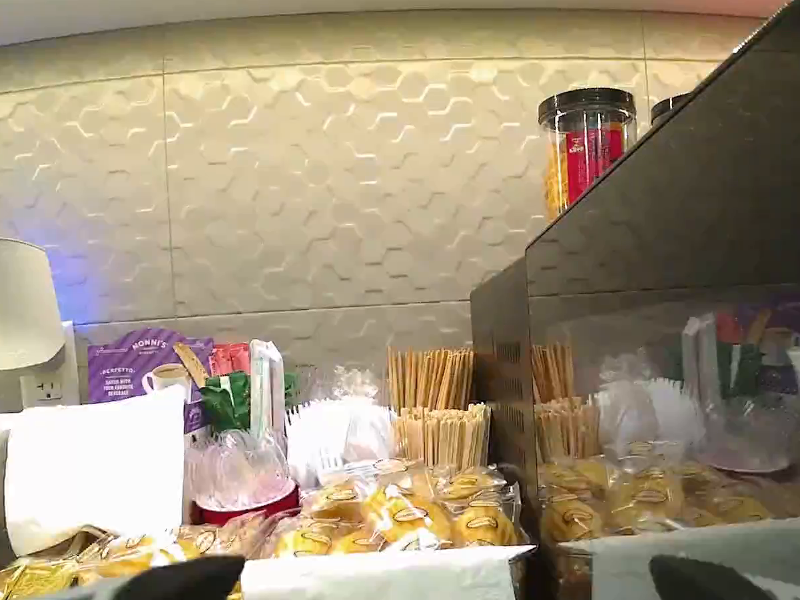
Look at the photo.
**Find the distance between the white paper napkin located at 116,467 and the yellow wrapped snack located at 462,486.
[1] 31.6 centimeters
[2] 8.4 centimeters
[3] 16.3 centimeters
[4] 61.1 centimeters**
1

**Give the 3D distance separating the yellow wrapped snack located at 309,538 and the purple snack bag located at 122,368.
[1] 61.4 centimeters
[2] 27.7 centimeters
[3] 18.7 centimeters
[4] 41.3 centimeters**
4

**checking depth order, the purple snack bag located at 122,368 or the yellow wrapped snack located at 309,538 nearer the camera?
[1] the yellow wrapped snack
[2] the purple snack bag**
1

